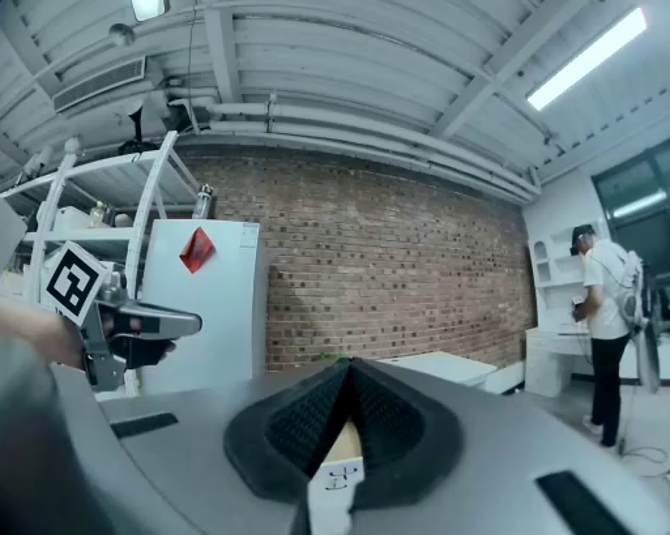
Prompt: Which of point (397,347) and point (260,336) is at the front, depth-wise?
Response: Should be point (260,336).

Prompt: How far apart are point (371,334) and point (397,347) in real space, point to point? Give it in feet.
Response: roughly 0.8 feet

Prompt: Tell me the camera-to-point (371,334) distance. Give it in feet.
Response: The camera is 4.7 feet from point (371,334).

